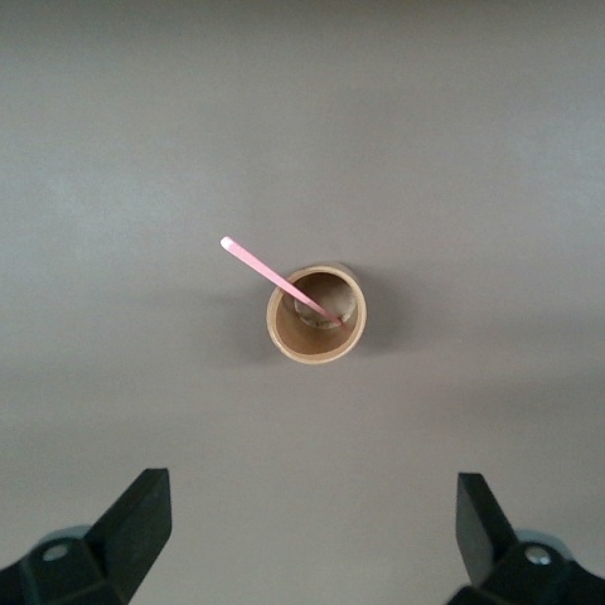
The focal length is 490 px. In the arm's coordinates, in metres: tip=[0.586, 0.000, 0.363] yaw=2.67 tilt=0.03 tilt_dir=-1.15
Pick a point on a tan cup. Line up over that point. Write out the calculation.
Tan cup: at (303, 334)
Where the gripper would land: (339, 347)
Offset right in the image ≈ -0.038 m
Offset up in the image ≈ 0.001 m
Image right, in the arm's axes = (cos(yaw), sin(yaw)) = (cos(2.67), sin(2.67)) = (-0.891, 0.454)
Image up, in the arm's axes = (-sin(yaw), cos(yaw)) = (-0.454, -0.891)
Move = offset right × image right + offset up × image up = -0.038 × (-0.891, 0.454) + 0.001 × (-0.454, -0.891) = (0.033, -0.018) m
New position = tip + move = (0.586, 0.000) + (0.033, -0.018) = (0.619, -0.018) m
Distance to move = √(0.033² + (-0.018)²) = 0.038 m
Lined up before the move (within 0.02 m)? 0.038 ≥ 0.02, so no
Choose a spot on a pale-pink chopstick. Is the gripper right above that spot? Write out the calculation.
Pale-pink chopstick: at (275, 277)
Where the gripper would land: (339, 347)
Offset right in the image ≈ -0.048 m
Offset up in the image ≈ 0.060 m
Image right, in the arm's axes = (cos(yaw), sin(yaw)) = (cos(2.67), sin(2.67)) = (-0.891, 0.454)
Image up, in the arm's axes = (-sin(yaw), cos(yaw)) = (-0.454, -0.891)
Move = offset right × image right + offset up × image up = -0.048 × (-0.891, 0.454) + 0.060 × (-0.454, -0.891) = (0.016, -0.075) m
New position = tip + move = (0.586, 0.000) + (0.016, -0.075) = (0.602, -0.075) m
Distance to move = √(0.016² + (-0.075)²) = 0.077 m
Lined up (within 0.02 m)? 0.077 ≥ 0.02, so no
